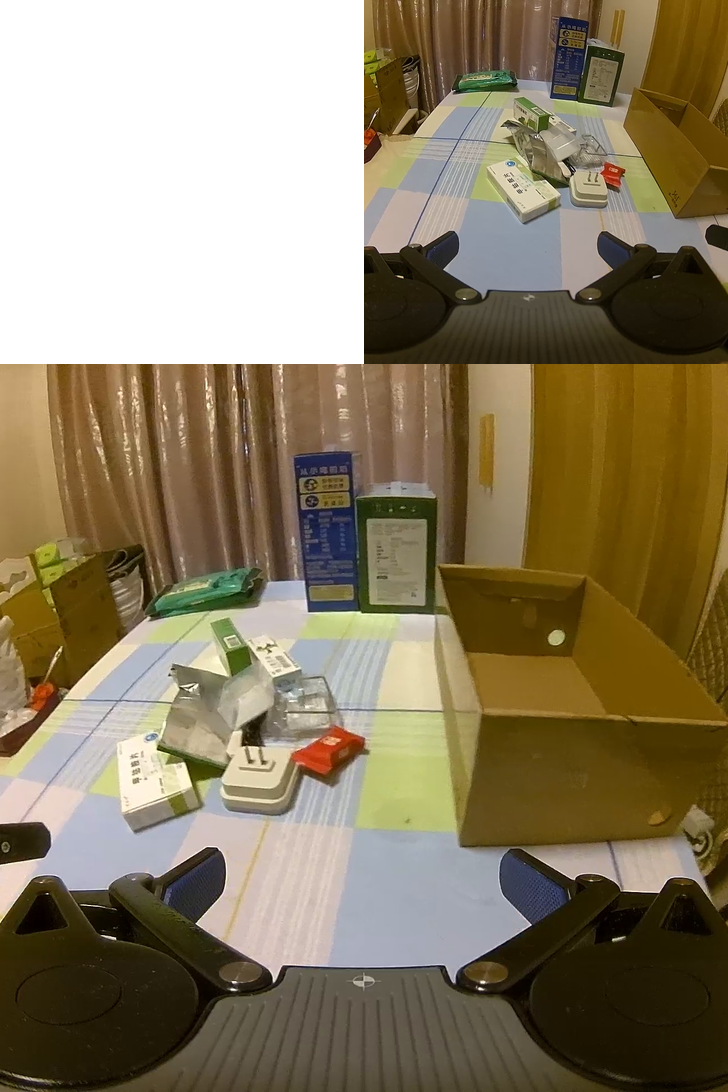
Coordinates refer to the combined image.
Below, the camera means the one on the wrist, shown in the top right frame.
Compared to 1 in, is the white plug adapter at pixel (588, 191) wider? yes
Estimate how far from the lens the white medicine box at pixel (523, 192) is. 13.0 in
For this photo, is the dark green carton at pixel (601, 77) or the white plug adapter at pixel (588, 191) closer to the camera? the white plug adapter
